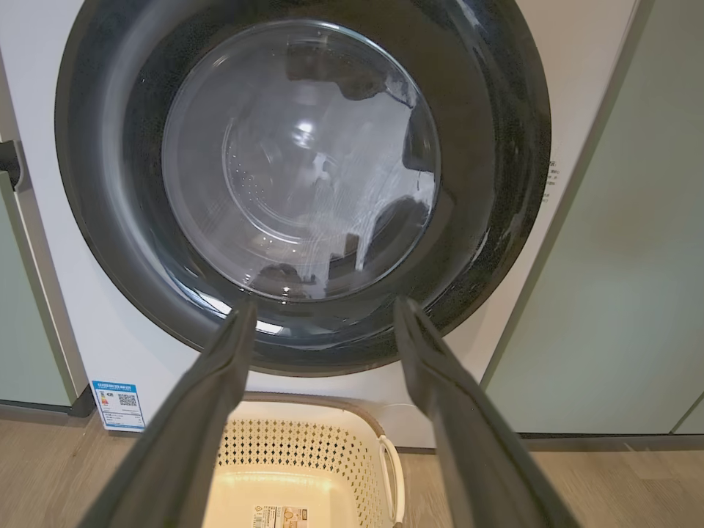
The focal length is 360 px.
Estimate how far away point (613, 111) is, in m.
0.346
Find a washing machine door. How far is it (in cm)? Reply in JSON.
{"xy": [100, 241], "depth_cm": 37.3}
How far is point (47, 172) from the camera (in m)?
0.383
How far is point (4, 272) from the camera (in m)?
0.436
